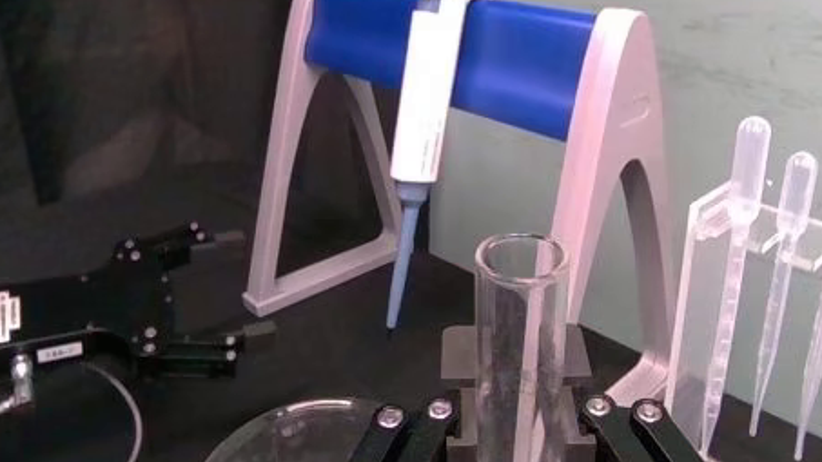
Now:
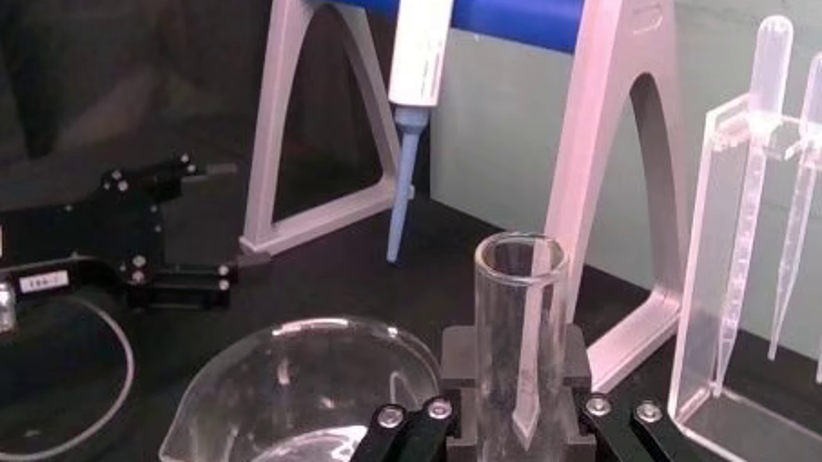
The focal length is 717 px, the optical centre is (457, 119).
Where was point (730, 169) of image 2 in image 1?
[712, 257]
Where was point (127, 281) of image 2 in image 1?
[139, 353]
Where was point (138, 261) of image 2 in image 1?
[150, 333]
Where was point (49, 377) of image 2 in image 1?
[58, 437]
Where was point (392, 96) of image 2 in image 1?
[394, 172]
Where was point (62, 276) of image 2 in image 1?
[77, 346]
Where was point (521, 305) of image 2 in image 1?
moved
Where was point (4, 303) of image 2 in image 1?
[22, 375]
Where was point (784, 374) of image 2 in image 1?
[765, 444]
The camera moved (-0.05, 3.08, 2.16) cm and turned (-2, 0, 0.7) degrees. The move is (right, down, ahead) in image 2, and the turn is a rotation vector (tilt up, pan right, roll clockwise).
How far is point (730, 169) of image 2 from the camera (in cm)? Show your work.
In image 1: (712, 257)
Lens distortion: small
Corrected for the turn = (712, 257) rotated by (2, 0, -0.7) degrees = (712, 228)
Shift in y = 228 − 169 = 59 px
Pixels from centre = 228 − 119 = 109 px
Depth = (focal length × move down − pixels from centre × move ahead) ÷ shift = (717 × 3.08 − 109 × 2.16) ÷ 59 = (2208.36 − 235.44) ÷ 59 = 1972.92 ÷ 59 = 33.4 cm
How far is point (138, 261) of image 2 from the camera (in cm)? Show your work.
In image 1: (150, 333)
Lens distortion: small
Corrected for the turn = (150, 333) rotated by (2, 0, -0.7) degrees = (155, 310)
Shift in y = 310 − 261 = 49 px
Pixels from centre = 310 − 119 = 191 px
Depth = (focal length × move down − pixels from centre × move ahead) ÷ shift = (717 × 3.08 − 191 × 2.16) ÷ 49 = (2208.36 − 412.56) ÷ 49 = 1795.8 ÷ 49 = 36.6 cm
